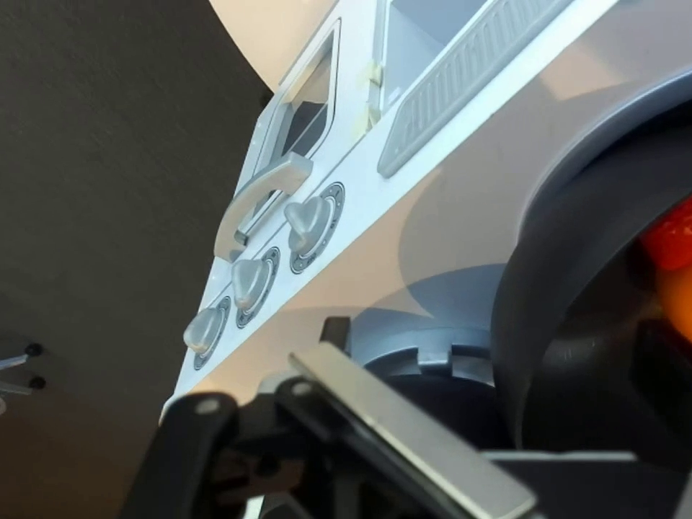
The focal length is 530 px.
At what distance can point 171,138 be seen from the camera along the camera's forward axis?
1689 mm

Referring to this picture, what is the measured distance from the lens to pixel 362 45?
0.393 metres

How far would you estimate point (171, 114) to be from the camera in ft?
5.311

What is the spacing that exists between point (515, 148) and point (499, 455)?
0.139 m

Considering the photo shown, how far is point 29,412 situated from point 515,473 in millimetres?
3839

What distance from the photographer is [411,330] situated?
0.288m

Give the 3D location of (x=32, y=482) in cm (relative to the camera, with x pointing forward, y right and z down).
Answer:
(428.4, -239.3, 171.8)

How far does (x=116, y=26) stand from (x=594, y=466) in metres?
1.612

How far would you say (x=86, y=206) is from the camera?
195.0 cm

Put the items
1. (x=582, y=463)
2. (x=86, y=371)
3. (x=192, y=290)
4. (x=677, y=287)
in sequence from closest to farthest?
(x=582, y=463), (x=677, y=287), (x=192, y=290), (x=86, y=371)

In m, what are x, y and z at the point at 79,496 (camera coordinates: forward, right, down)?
(4.564, -2.184, 1.957)

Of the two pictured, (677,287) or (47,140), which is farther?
(47,140)

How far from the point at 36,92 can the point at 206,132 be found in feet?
1.550

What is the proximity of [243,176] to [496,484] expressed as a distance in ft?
1.744

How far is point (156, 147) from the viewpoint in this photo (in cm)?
171.9

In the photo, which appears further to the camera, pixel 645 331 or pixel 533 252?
pixel 533 252

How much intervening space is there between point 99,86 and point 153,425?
2.427 m

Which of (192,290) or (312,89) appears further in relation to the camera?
(192,290)

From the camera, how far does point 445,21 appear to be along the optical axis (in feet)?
1.378

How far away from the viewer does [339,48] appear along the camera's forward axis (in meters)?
0.449

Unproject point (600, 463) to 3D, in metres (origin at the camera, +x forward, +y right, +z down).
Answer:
(0.088, 0.044, 0.036)

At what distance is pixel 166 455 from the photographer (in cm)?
8.9

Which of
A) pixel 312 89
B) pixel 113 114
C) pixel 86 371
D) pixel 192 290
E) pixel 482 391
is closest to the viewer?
pixel 482 391
